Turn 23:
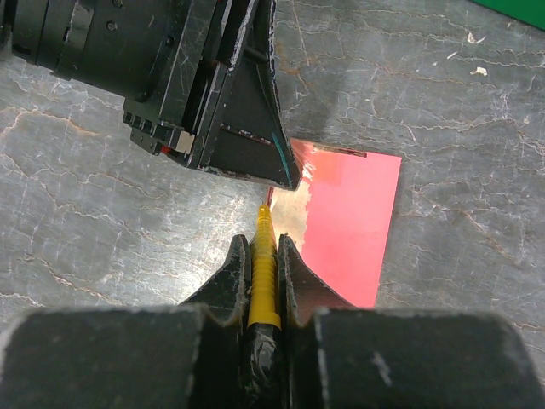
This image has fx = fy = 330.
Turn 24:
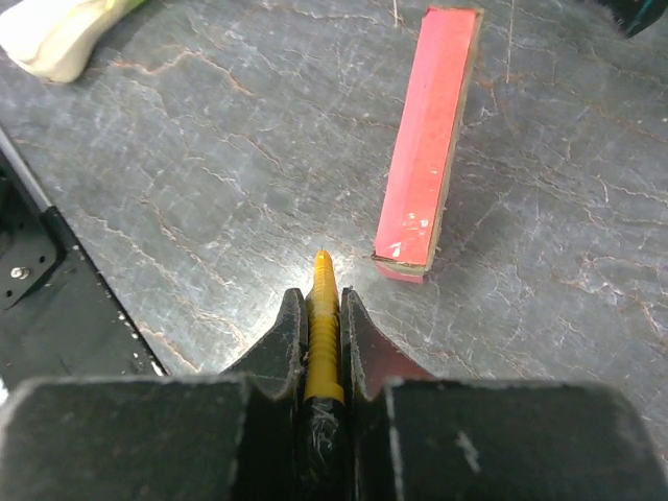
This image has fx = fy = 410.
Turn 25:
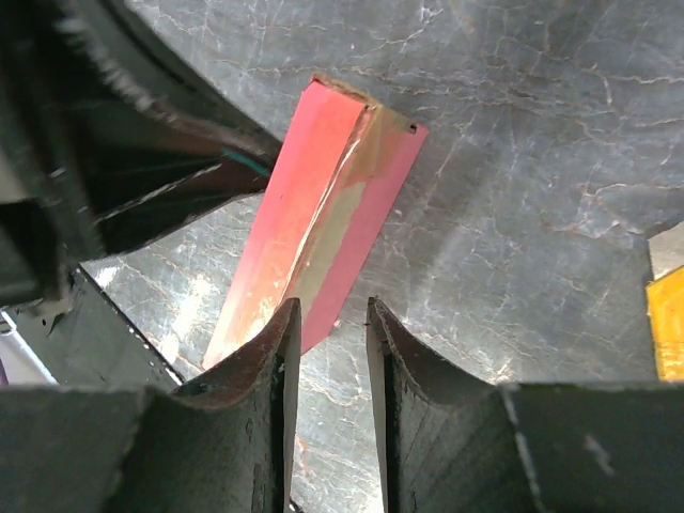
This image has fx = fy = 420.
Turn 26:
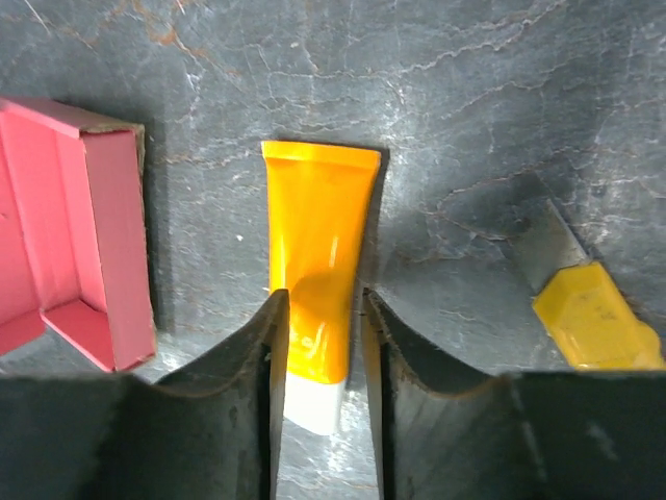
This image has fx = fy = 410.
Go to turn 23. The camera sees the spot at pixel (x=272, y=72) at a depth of 0.168 m.
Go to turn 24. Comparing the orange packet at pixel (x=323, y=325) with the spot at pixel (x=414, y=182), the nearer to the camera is the orange packet at pixel (x=323, y=325).
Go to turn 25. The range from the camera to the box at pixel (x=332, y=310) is 0.216 m.
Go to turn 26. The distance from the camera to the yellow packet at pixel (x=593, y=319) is 0.115 m.
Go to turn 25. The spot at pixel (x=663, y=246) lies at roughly 0.164 m from the camera.
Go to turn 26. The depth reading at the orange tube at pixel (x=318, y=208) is 0.144 m.
